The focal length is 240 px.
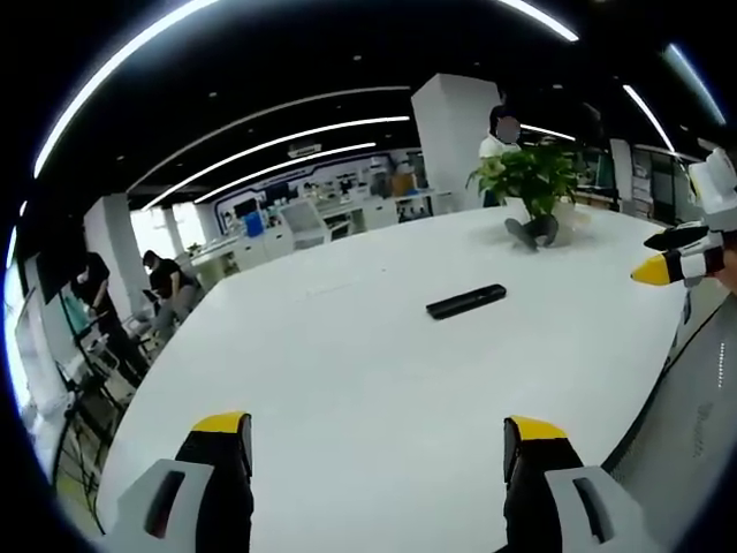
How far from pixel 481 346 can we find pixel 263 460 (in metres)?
0.307

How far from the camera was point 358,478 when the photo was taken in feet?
0.577

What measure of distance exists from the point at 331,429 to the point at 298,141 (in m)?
5.483

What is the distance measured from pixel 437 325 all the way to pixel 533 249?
41.6cm

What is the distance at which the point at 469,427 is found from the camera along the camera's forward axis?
0.202 metres

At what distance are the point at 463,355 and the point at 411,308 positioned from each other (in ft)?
0.503

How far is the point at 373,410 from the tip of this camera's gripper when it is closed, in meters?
0.147

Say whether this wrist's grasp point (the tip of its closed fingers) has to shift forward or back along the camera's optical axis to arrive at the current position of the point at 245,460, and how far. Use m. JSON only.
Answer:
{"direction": "back", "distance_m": 0.055}

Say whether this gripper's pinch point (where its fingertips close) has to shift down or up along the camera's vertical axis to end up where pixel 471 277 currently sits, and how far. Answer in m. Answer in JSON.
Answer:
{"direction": "up", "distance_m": 0.088}

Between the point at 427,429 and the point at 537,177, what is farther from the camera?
the point at 537,177

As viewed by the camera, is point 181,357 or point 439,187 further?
point 439,187

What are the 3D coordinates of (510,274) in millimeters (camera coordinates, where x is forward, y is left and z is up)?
(462, -274, 43)

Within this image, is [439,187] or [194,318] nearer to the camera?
[194,318]

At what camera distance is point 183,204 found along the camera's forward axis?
3580mm

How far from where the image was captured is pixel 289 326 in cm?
45.7

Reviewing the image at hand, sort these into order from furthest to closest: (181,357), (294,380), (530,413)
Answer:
1. (181,357)
2. (294,380)
3. (530,413)

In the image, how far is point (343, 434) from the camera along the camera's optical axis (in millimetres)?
225

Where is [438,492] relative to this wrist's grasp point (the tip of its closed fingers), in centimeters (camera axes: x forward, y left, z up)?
(2.6, -5.0, -11.5)

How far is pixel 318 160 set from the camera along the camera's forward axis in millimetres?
4483

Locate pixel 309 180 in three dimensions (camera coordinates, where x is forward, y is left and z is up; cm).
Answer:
(441.4, 146.4, 233.1)

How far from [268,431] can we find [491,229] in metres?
0.860

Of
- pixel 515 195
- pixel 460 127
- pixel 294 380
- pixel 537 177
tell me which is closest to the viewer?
pixel 294 380

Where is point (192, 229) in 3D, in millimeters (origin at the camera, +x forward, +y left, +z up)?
(3820, 3923, 1357)

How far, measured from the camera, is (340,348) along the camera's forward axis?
366mm

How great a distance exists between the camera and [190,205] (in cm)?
377.8

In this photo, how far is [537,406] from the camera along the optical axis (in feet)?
0.647

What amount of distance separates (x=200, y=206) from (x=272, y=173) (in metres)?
1.828
